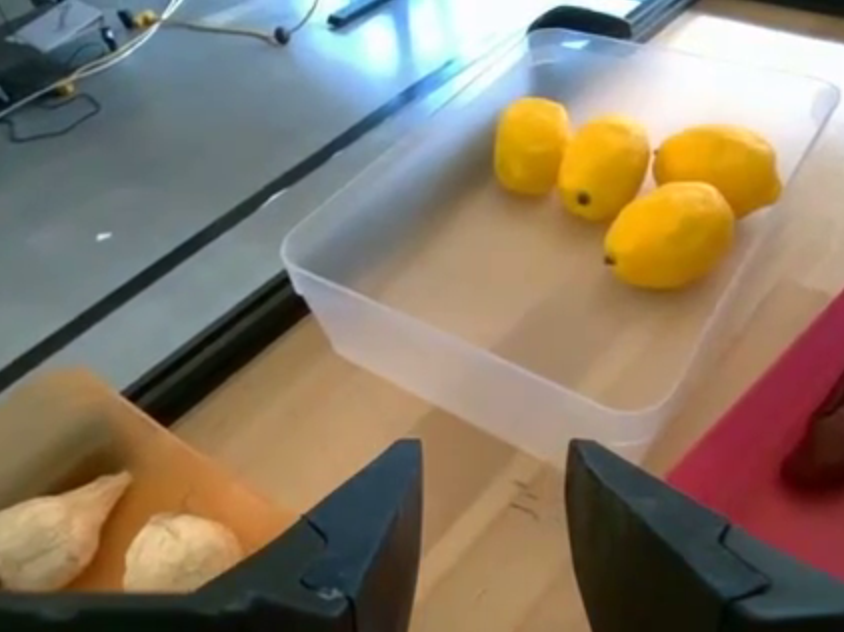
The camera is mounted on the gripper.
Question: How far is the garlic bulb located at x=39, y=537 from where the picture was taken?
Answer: 250 millimetres

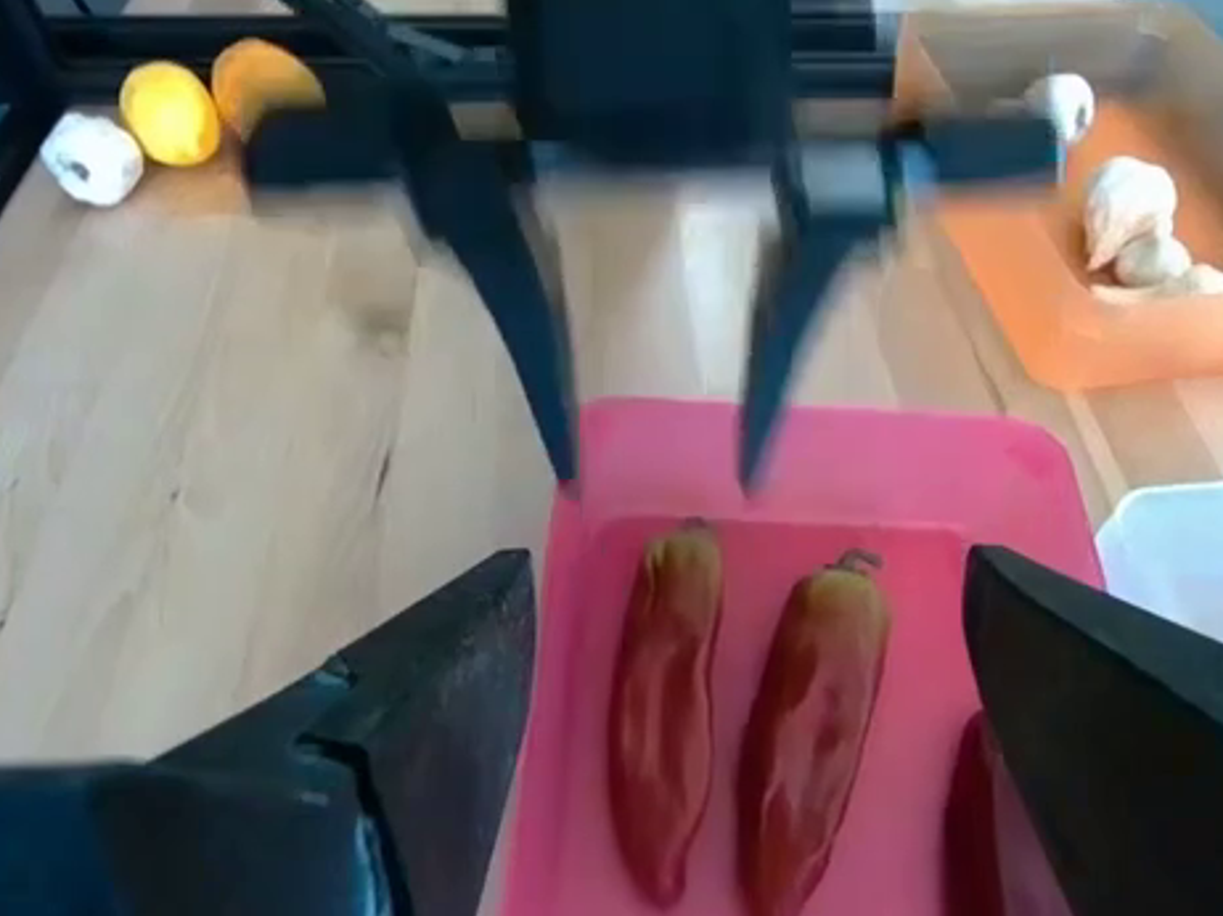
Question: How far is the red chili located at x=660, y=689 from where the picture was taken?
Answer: 292 millimetres

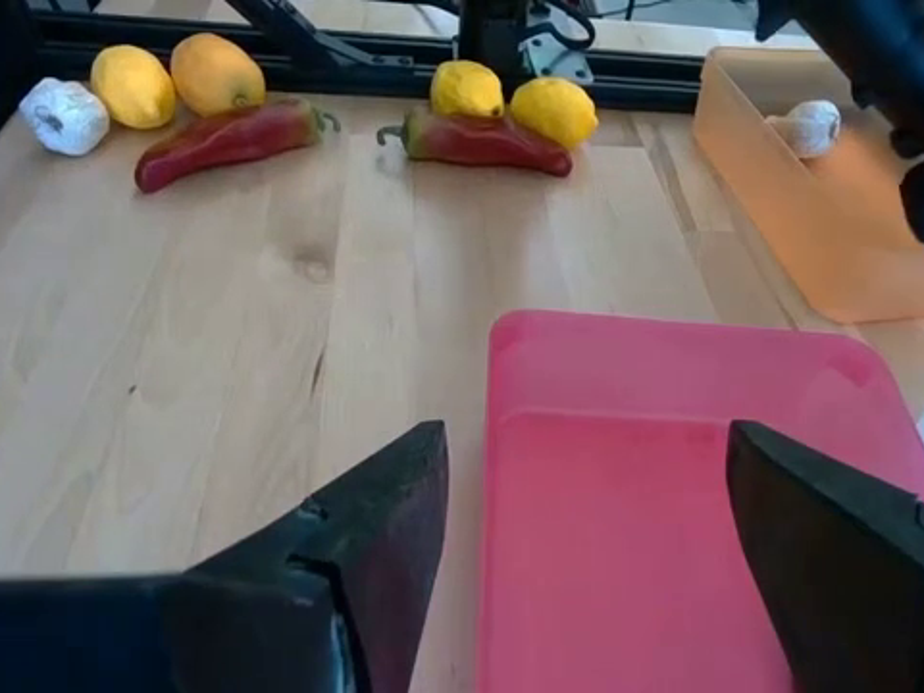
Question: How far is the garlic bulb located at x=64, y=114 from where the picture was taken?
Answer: 398 millimetres

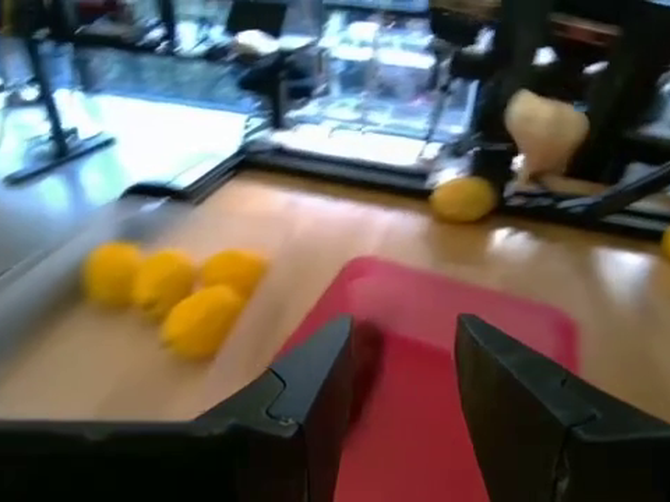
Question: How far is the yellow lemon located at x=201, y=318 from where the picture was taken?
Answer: 354 millimetres

